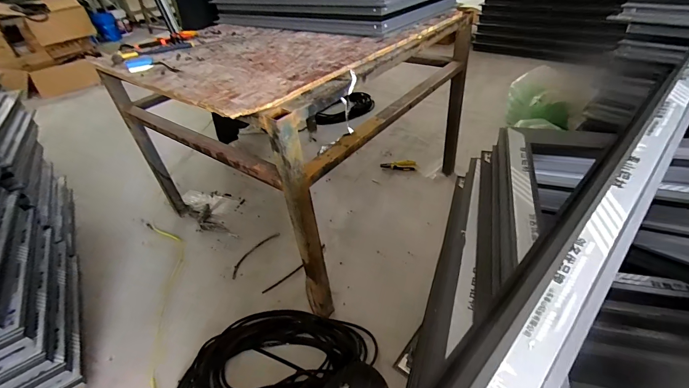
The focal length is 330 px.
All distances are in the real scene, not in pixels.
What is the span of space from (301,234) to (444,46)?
103.0 centimetres

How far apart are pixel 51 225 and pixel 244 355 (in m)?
0.792

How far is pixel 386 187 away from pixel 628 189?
1296mm

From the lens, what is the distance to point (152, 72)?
0.936 metres

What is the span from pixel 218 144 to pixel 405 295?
778 mm

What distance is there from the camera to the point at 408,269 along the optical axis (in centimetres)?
120.9

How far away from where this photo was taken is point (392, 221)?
1428 millimetres

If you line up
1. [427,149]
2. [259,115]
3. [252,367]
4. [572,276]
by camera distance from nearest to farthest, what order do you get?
[572,276]
[259,115]
[252,367]
[427,149]

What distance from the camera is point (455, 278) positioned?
45.6 cm

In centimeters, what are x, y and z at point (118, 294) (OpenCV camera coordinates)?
(-84.6, 37.4, 125.0)

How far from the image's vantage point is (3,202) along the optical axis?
3.058ft

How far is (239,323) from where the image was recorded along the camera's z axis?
109.8cm

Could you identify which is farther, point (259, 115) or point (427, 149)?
point (427, 149)

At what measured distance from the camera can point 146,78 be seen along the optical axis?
0.892 m

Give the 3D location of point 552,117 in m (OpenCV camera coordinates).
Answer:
(1.120, -0.414, 1.780)

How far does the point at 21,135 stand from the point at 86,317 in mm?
658

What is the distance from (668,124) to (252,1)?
4.430 ft

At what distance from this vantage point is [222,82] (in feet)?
2.688

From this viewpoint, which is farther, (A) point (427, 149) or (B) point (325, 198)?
(A) point (427, 149)

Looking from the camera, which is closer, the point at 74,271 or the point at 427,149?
the point at 74,271

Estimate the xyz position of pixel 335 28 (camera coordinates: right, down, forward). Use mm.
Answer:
(-30, -550, 1094)

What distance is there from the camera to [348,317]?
112.5cm

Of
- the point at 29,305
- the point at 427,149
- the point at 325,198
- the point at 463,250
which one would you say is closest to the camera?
the point at 463,250
